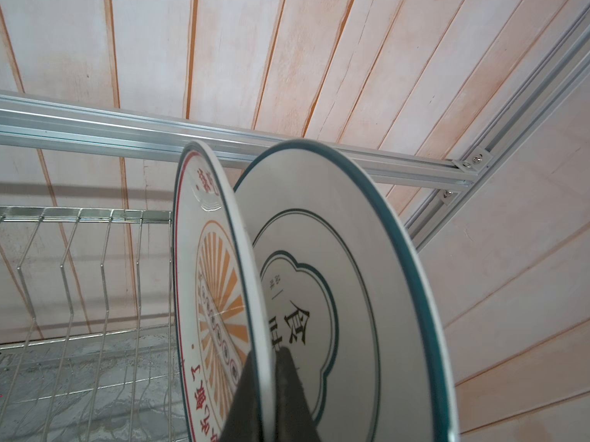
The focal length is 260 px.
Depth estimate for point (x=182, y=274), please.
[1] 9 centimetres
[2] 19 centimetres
2
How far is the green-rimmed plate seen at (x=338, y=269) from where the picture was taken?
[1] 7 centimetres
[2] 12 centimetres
2
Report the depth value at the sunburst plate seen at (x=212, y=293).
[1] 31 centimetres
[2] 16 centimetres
2
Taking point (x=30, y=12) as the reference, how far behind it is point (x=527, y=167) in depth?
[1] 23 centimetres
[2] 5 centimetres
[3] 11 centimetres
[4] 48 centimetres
1
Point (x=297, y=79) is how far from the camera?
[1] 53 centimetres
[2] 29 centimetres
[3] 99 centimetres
2
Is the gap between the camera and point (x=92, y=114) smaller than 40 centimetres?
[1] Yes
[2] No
1
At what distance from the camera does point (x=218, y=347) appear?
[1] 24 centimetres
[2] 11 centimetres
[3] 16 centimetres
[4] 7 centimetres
3
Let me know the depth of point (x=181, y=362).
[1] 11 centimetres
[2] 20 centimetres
2
